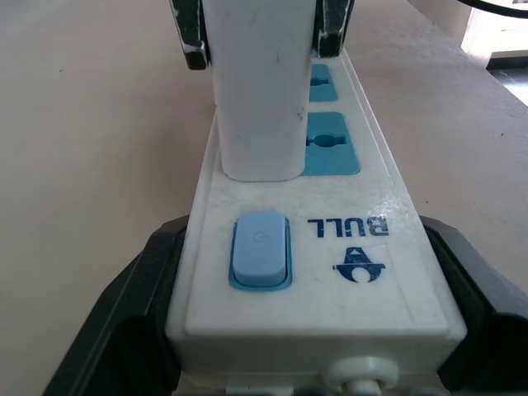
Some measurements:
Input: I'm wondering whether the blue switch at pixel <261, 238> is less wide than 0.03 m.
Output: Yes
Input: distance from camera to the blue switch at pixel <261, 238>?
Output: Approximately 7 cm.
